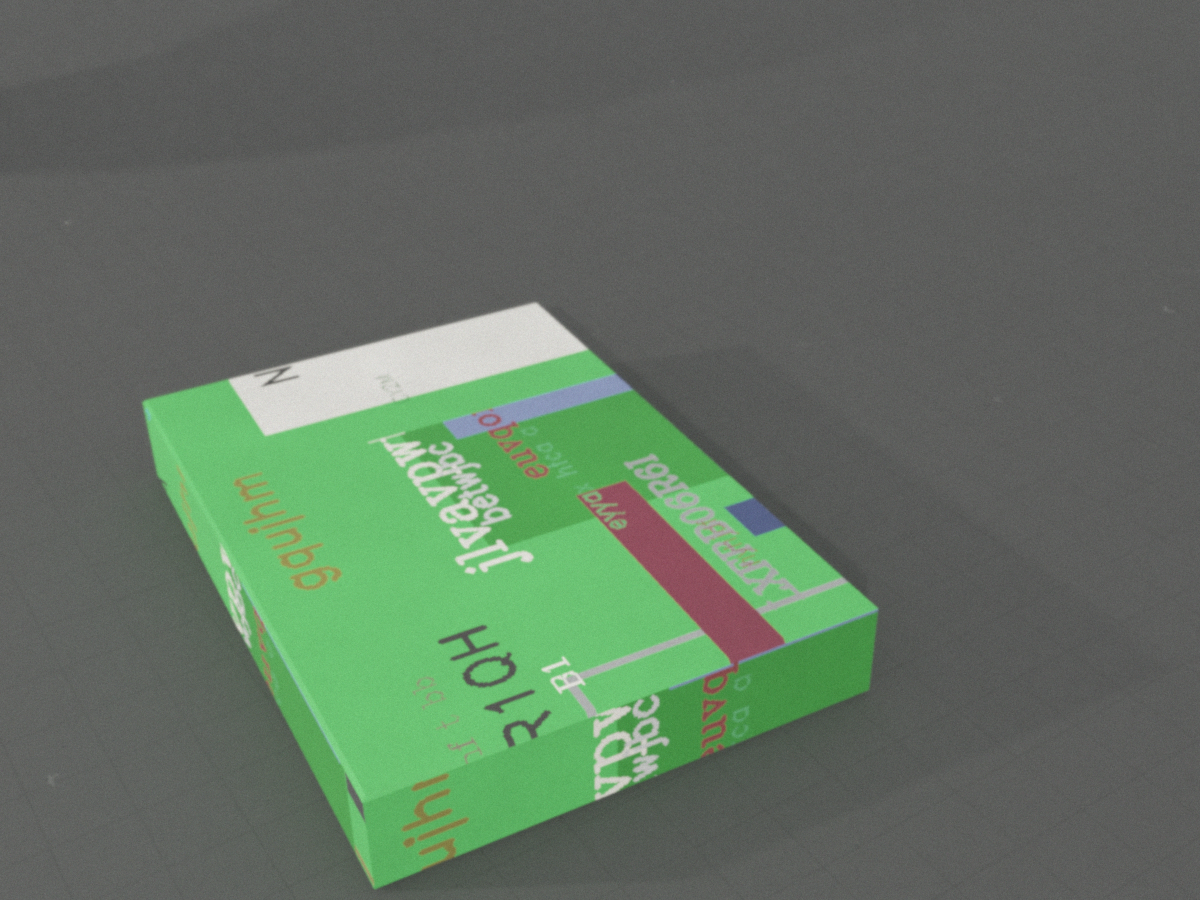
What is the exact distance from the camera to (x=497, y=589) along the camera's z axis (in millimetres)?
270

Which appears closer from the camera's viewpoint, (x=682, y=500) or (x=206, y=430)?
(x=682, y=500)

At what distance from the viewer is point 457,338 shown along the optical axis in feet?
1.152

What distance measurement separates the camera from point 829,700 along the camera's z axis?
27.1 centimetres

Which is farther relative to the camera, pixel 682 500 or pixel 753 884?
pixel 682 500

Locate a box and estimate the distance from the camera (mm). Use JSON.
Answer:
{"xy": [494, 580], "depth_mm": 272}

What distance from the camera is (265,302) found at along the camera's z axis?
41.4 cm

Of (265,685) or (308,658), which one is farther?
(265,685)

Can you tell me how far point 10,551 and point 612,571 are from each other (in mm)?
135

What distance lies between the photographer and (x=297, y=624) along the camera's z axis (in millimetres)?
262

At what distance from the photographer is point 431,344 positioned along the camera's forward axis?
34.9 centimetres

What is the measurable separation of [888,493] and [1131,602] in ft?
0.189

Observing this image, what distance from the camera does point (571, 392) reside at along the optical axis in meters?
0.329

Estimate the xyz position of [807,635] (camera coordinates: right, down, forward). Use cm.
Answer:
(3.6, 3.2, 25.9)

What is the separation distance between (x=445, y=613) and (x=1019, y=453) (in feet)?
0.494

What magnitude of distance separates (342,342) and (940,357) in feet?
0.513

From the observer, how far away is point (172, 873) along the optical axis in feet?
0.792

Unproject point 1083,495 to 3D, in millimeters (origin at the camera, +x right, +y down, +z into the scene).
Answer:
(107, 10, 329)
